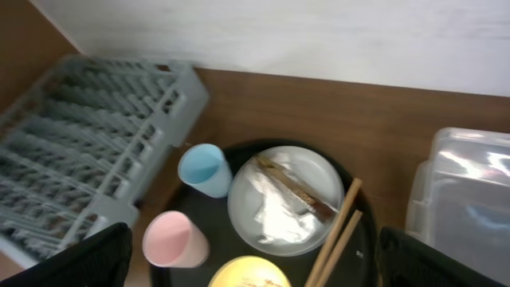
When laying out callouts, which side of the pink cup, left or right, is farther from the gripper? left
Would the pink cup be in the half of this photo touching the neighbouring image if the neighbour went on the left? yes
